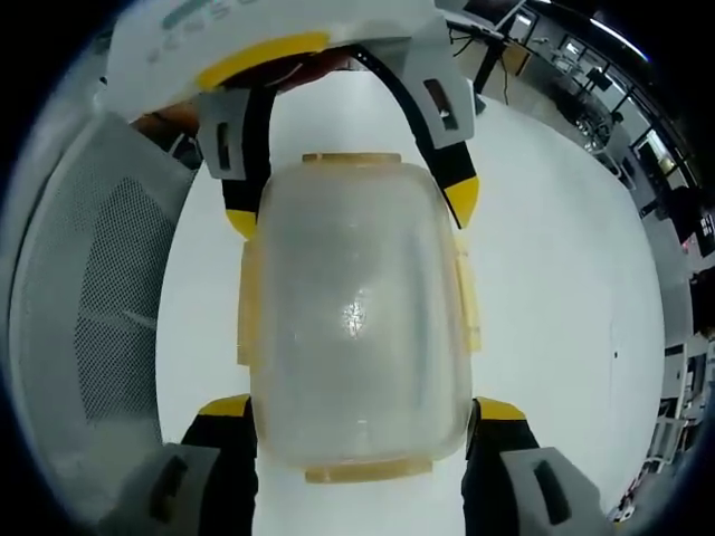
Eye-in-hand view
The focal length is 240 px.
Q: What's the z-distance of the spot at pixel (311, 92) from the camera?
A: 26.1 centimetres
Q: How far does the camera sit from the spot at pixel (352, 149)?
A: 22.6 centimetres
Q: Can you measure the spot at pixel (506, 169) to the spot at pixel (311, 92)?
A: 30.3 centimetres
